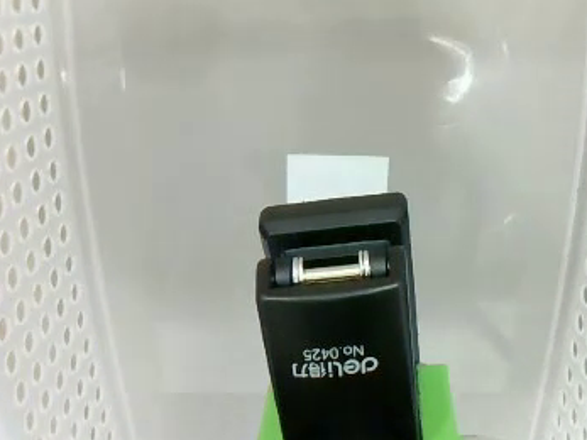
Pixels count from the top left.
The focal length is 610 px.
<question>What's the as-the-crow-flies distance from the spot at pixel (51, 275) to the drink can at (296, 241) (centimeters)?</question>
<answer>no drink can in this image</answer>
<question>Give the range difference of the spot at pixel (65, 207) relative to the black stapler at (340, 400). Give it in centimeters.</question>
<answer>10.0cm</answer>
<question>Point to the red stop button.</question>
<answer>not found</answer>
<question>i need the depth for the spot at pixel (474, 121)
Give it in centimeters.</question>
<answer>20.2cm</answer>
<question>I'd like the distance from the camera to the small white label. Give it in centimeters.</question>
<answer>21.3cm</answer>
